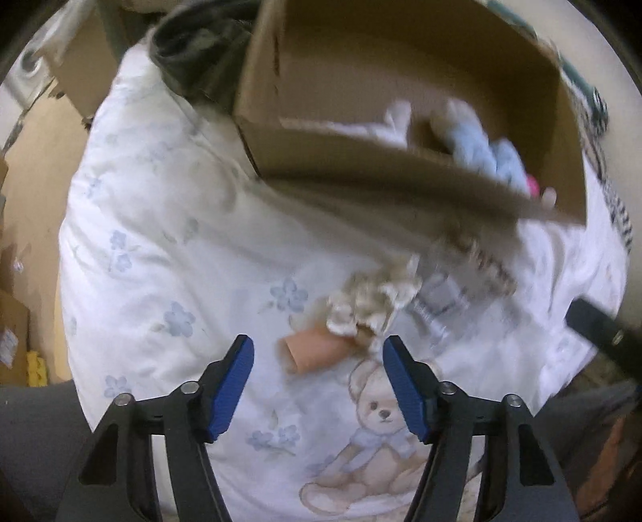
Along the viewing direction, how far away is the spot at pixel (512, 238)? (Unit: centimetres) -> 19.2 cm.
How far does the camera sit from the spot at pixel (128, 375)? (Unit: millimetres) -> 117 mm.
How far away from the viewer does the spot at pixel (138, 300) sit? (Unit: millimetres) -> 128 mm.
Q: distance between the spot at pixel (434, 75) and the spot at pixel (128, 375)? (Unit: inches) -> 14.4 in.
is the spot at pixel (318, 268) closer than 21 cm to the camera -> Yes.
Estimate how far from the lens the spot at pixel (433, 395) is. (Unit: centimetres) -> 6.9 cm.
